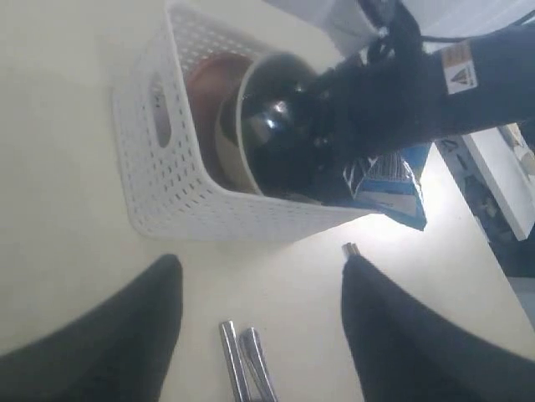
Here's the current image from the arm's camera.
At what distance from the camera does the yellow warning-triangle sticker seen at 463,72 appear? 22.2cm
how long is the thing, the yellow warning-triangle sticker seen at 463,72 2.6cm
